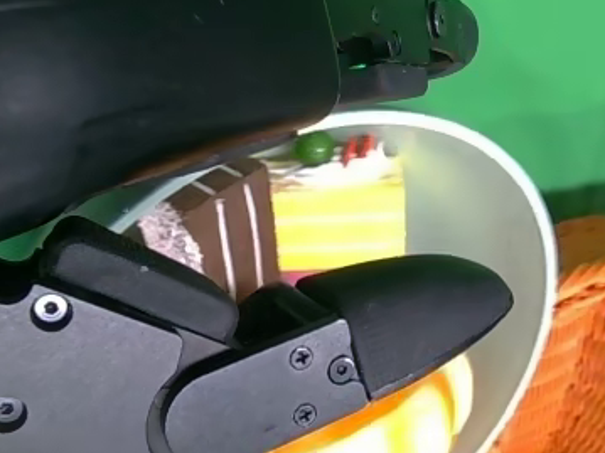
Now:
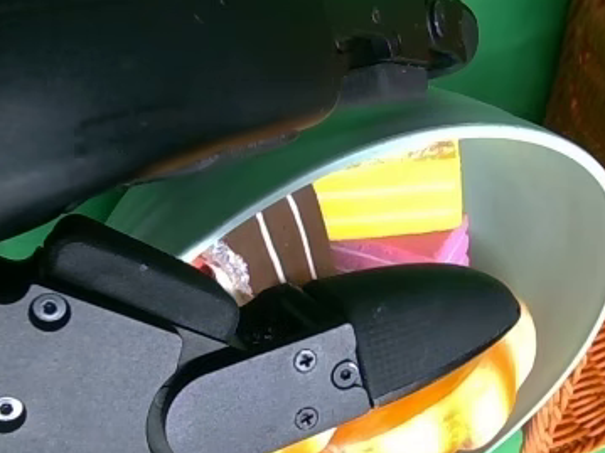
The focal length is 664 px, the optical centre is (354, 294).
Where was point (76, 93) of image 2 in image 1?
on the gripper
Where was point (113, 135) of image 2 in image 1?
on the gripper
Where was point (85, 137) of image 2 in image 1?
on the gripper
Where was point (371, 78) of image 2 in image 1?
moved
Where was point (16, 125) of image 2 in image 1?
on the gripper
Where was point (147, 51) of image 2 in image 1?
on the gripper
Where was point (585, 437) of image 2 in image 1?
out of view
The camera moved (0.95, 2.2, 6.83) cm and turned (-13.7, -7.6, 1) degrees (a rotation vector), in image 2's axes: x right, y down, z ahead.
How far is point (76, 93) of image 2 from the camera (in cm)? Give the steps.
Match in image 1: it moves with the camera, so can't triangulate
Depth by eye ≈ 6.7 cm
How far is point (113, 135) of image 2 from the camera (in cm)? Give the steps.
Match in image 1: it moves with the camera, so can't triangulate
Depth by eye ≈ 7.0 cm
